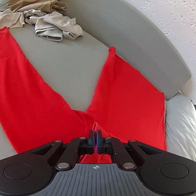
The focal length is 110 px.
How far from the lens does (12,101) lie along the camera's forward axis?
15.8 centimetres

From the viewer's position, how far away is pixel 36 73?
0.216 meters

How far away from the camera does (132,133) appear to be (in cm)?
29.7

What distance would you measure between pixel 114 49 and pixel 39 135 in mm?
415

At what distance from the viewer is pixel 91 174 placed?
50 millimetres

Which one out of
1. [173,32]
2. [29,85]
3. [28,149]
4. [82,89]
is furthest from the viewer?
[173,32]

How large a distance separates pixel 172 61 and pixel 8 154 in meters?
0.705

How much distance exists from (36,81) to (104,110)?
0.581 feet

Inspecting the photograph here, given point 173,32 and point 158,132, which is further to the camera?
point 173,32

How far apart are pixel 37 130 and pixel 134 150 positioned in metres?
0.155

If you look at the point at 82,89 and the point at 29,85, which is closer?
the point at 29,85

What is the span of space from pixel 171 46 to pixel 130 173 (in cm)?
63.0

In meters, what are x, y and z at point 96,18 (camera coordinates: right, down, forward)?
(-0.006, -0.392, 0.446)

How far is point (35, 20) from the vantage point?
28.3cm

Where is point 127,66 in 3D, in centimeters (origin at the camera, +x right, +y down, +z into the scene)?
(12.7, -13.6, 46.3)

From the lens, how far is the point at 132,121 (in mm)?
324

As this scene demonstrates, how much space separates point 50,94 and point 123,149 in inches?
7.10

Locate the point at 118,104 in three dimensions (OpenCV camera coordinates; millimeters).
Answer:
(59, 18, 325)

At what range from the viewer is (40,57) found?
25.4 cm

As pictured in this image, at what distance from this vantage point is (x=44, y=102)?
0.642ft

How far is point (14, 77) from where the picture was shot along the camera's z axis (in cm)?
18.3

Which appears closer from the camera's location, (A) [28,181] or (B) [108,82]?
(A) [28,181]

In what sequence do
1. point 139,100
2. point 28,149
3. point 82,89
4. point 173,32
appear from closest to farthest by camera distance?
point 28,149 < point 82,89 < point 139,100 < point 173,32
